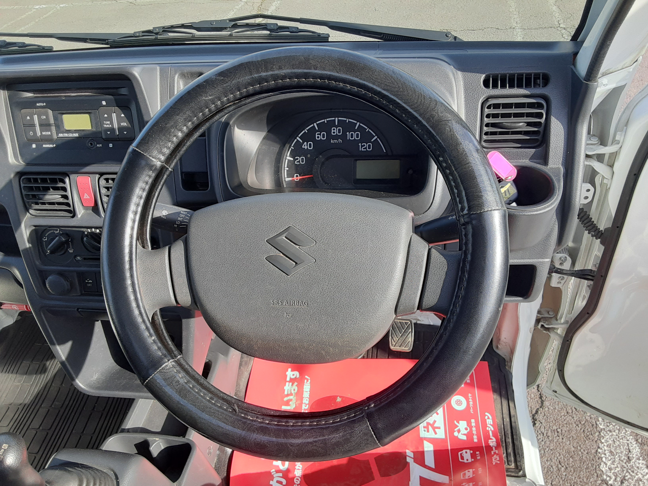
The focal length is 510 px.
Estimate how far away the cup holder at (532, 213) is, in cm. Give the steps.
Edges: (532, 166), (512, 251)
Real size ≈ 10.8 cm
Apparent size = sqrt((532 - 512)^2 + (251 - 166)^2) = 87 px
Depth = focal length * real size / apparent size = 510 * 10.8 / 87 = 63.3 cm
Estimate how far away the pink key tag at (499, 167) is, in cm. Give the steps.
Edges: (487, 154), (513, 179)
Real size ≈ 4.3 cm
Apparent size = sqrt((513 - 487)^2 + (179 - 154)^2) = 36 px
Depth = focal length * real size / apparent size = 510 * 4.3 / 36 = 60.9 cm
